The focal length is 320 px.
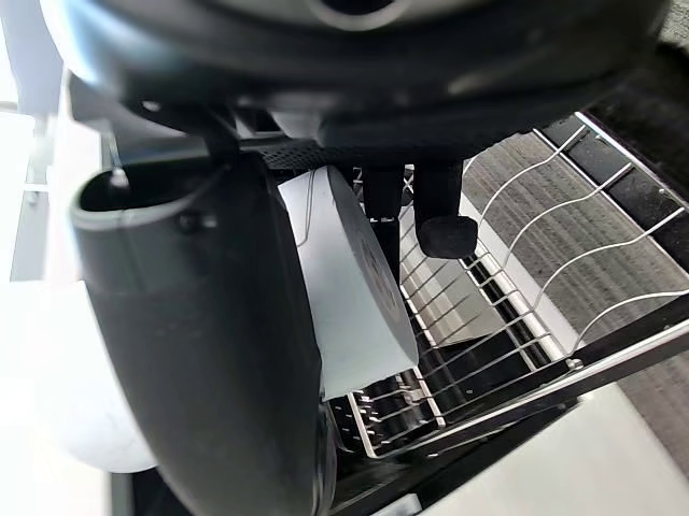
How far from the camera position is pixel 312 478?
7.8cm

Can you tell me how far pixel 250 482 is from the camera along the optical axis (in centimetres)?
6.5

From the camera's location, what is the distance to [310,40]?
0.039 meters

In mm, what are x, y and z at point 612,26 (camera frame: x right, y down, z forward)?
(36, -33, 43)

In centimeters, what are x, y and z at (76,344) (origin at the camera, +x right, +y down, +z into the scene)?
(-7.9, 2.3, 9.4)

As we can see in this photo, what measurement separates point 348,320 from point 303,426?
29mm

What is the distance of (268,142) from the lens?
0.079 metres

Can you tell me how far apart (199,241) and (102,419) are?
0.267 feet

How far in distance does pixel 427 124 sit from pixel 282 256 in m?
0.035

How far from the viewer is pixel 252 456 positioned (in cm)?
6.3

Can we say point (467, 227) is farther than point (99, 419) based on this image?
Yes

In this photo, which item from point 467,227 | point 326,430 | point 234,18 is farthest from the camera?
point 467,227

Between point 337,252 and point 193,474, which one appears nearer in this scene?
point 193,474

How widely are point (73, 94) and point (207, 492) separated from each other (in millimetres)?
72

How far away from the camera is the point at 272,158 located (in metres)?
0.097

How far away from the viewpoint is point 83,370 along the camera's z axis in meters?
0.094

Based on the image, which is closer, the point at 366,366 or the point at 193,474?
the point at 193,474

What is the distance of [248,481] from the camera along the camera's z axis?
0.212 feet

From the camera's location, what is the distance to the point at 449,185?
0.133 meters

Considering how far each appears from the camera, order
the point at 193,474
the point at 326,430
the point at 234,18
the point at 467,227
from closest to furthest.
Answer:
the point at 234,18, the point at 193,474, the point at 326,430, the point at 467,227

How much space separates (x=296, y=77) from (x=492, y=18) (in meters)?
0.025

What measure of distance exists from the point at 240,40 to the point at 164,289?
0.035 metres

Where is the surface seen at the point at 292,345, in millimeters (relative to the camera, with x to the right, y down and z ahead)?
(-11, 16, 64)
